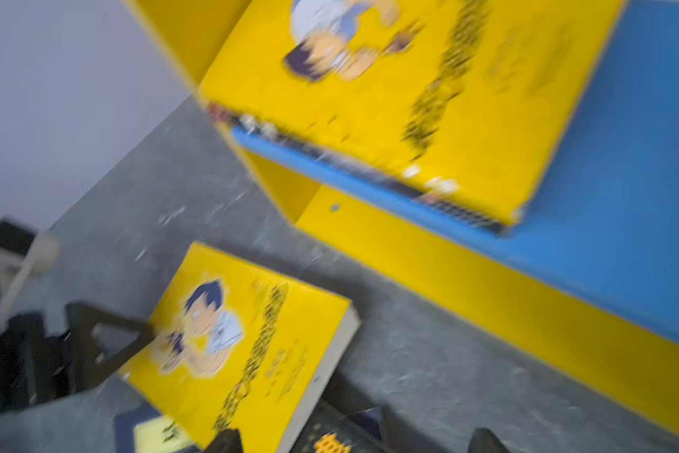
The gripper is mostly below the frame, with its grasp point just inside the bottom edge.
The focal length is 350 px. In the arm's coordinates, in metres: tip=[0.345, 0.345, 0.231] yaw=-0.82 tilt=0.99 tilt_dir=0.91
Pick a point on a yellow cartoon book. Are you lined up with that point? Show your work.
Yellow cartoon book: pixel (238, 362)
Going straight down, the gripper lands at: (413, 452)
Gap right in the image ≈ -0.143 m
Gap up in the image ≈ 0.065 m
Image right, in the arm's axes = (cos(yaw), sin(yaw)) = (cos(-0.82), sin(-0.82)) = (0.682, -0.731)
Image up, in the arm's axes = (-sin(yaw), cos(yaw)) = (0.731, 0.682)
Move = gap right · image right + gap up · image up = -0.143 · (0.682, -0.731) + 0.065 · (0.731, 0.682) = (-0.050, 0.149) m
Goal = tip + move = (0.345, 0.345) + (-0.050, 0.149) = (0.295, 0.494) m
Length of the move = √((-0.050)² + 0.149²) = 0.157 m
Lined up (within 0.02 m)? 0.157 ≥ 0.02, so no
